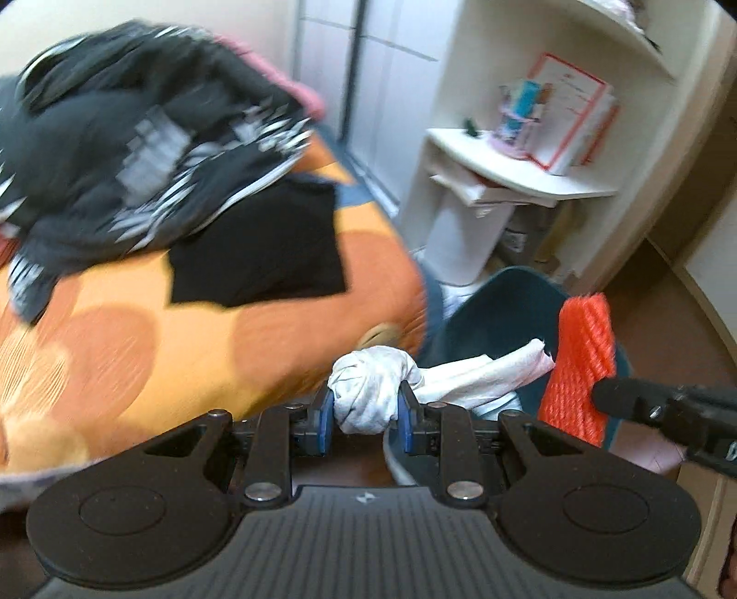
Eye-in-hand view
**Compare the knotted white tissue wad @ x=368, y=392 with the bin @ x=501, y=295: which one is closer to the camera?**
knotted white tissue wad

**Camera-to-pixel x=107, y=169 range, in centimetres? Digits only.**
35.8

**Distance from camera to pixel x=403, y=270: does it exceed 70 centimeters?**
no

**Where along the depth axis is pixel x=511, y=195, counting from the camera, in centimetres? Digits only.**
69.9

